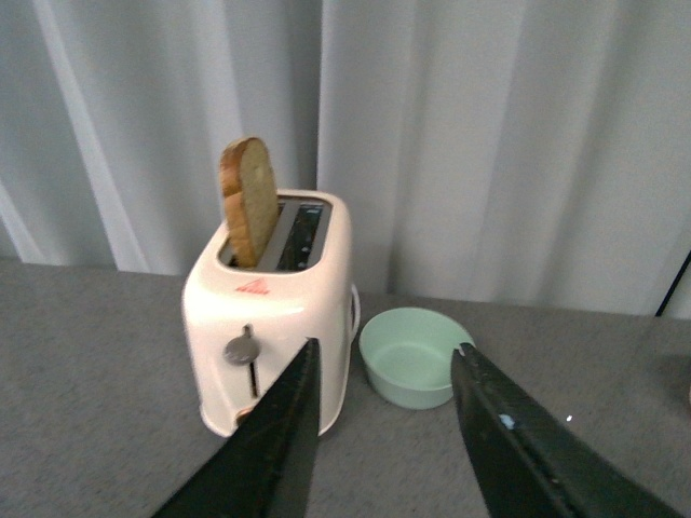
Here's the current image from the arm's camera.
**Question:** I want to know how far the surface at <597, 296> is from the camera.
(a) 58 centimetres
(b) 17 centimetres
(c) 26 centimetres
(d) 39 centimetres
**Answer:** a

**Question:** What is the Euclidean distance between the surface at <596, 377> and the surface at <597, 296>?
(a) 14 centimetres
(b) 7 centimetres
**Answer:** a

**Question:** Could you tell me how far apart the surface at <442, 472> and the surface at <106, 492> really are?
(a) 28 centimetres
(b) 49 centimetres
**Answer:** a

**Question:** I need the actual distance from the surface at <510, 107> to the surface at <72, 183>, not the on-screen one.
(a) 56 centimetres
(b) 195 centimetres
(c) 363 centimetres
(d) 104 centimetres
**Answer:** a

**Question:** Please tell me whether the surface at <442, 472> or the surface at <596, 377> is farther from the camera.
(a) the surface at <596, 377>
(b) the surface at <442, 472>
**Answer:** a

